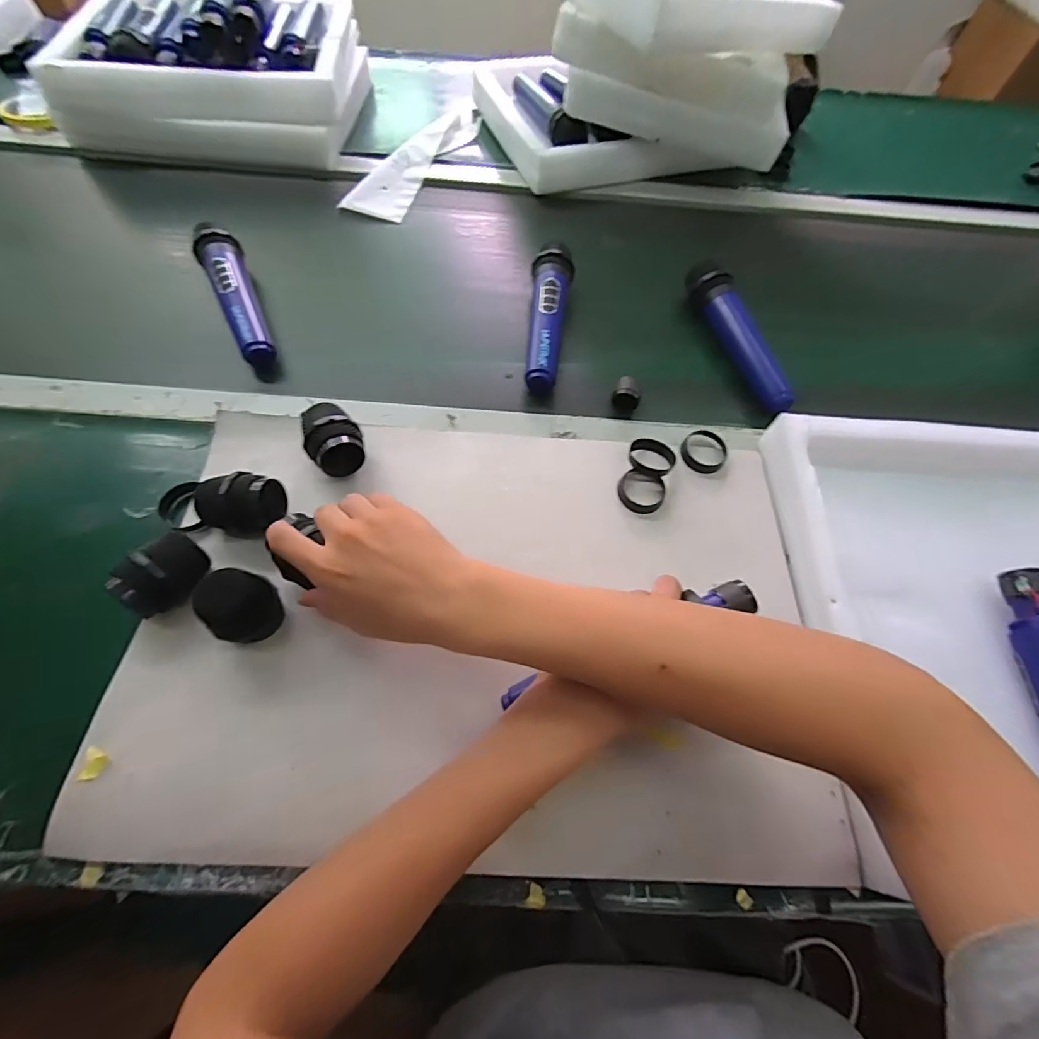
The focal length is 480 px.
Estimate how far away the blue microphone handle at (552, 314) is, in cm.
51.7
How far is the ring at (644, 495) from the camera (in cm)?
43.1
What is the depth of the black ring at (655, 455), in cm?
44.6
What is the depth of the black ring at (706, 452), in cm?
45.6
